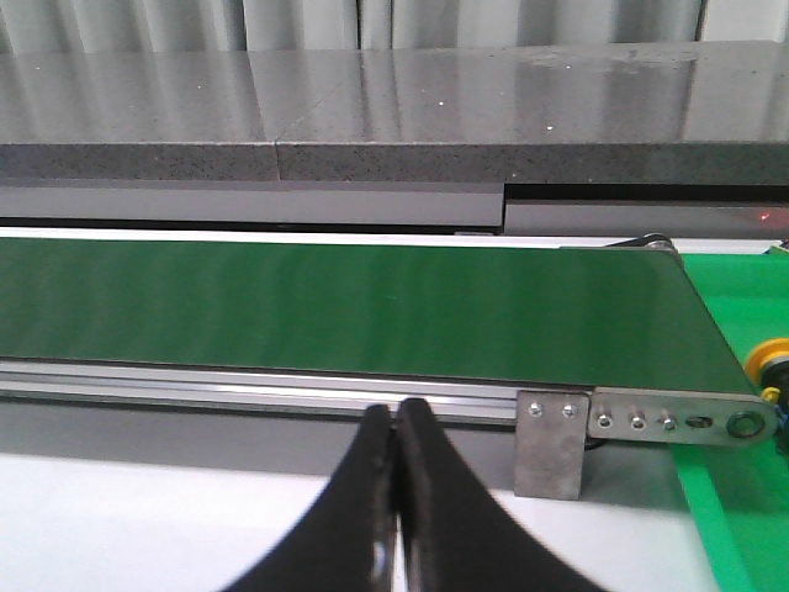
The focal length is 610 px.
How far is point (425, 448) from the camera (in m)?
0.092
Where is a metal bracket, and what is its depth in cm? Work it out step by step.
Location: (551, 418)
Opposite edges: (516, 443), (583, 445)
Span in the image = √((583 − 516)² + (445 − 443)²) = 67 px
Real span ≈ 3.2 cm
Distance from the camera = focal length × real span ÷ span in the image = 610 × 3.2 ÷ 67 = 29.1 cm
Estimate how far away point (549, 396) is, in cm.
29.4
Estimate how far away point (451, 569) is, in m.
0.064
